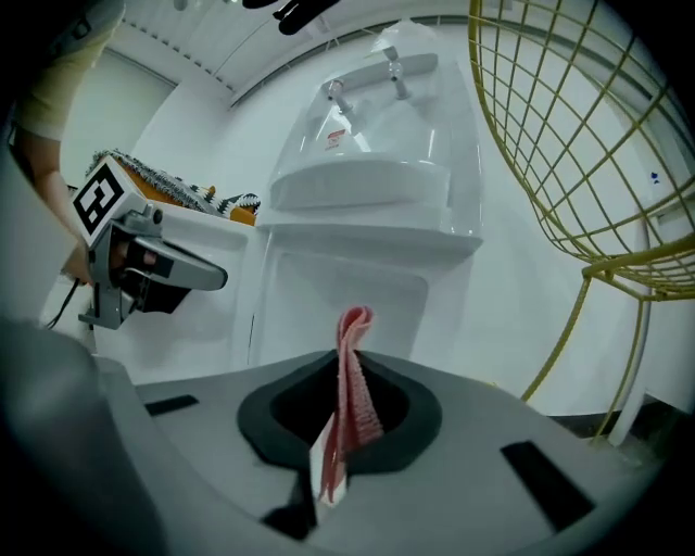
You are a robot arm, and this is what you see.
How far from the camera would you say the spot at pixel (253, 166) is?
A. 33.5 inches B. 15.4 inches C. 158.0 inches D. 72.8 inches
A
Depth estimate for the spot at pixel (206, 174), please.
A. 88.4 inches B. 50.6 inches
B
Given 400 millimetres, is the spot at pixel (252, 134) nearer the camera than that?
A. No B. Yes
A
